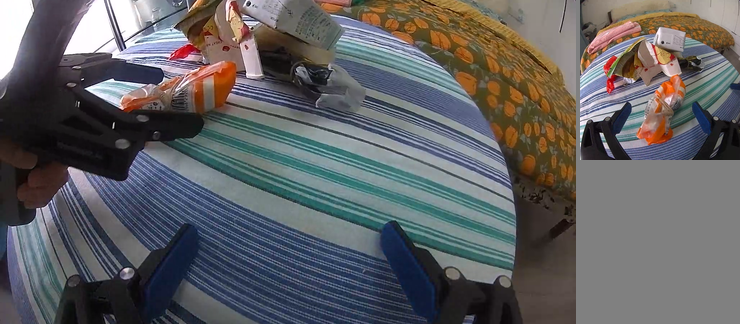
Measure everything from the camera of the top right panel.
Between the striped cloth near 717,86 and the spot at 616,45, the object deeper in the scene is the spot at 616,45.
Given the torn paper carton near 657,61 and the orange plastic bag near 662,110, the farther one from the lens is the torn paper carton.
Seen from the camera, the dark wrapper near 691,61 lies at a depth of 14.7 centimeters.
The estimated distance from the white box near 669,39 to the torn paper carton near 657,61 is 4.4 centimeters.
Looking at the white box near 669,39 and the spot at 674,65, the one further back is the spot at 674,65.
